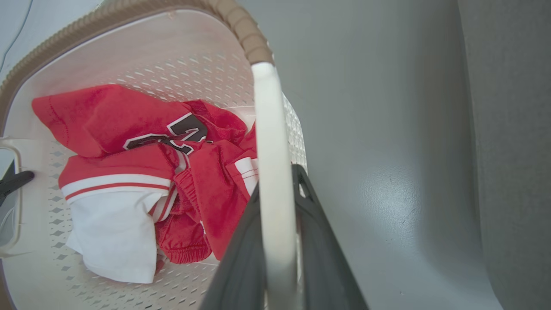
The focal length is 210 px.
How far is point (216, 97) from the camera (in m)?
0.220
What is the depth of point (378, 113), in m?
0.219
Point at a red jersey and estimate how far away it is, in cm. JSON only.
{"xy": [112, 116], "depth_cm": 18.8}
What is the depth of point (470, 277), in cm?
19.6
